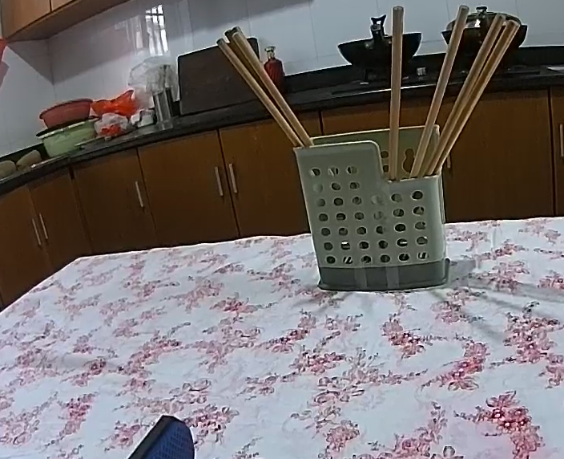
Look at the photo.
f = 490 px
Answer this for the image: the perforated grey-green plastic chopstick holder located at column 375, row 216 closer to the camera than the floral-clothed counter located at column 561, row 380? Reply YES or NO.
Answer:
NO
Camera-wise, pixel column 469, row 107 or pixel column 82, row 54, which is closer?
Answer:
Pixel column 469, row 107, I think.
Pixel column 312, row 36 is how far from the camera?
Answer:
Maybe 2.12 m.
